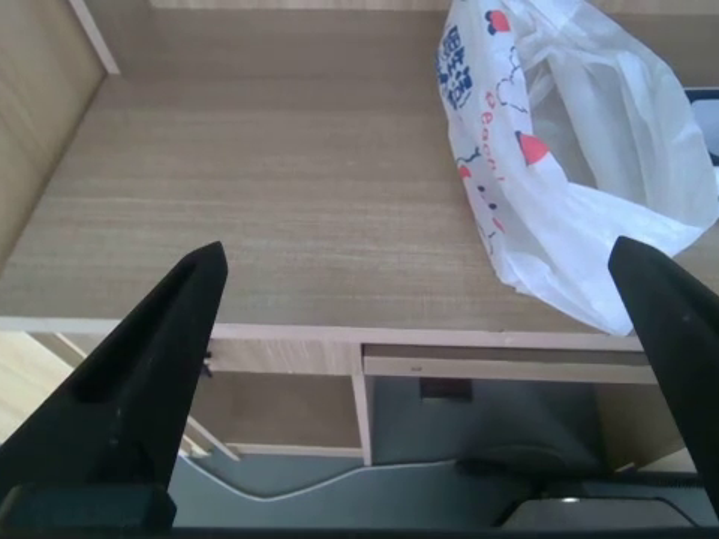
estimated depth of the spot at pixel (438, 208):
45.3 cm
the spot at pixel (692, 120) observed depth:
38.5 cm
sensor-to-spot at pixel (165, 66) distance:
57.9 cm
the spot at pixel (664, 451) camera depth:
78.3 cm
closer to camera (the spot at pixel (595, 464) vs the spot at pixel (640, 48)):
the spot at pixel (640, 48)
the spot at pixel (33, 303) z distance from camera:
40.9 cm
